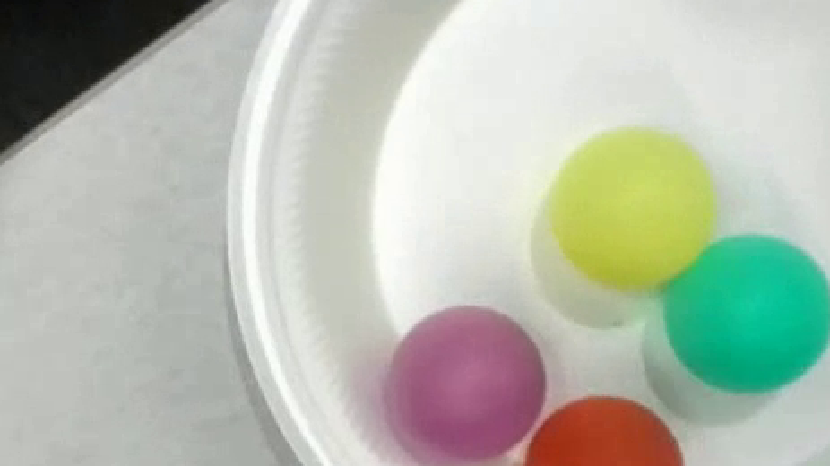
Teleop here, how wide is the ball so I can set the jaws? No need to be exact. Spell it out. Thirty-nine millimetres.
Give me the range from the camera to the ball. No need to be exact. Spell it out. Three hundred sixteen millimetres.
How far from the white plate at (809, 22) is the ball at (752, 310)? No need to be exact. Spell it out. Eighty-one millimetres.
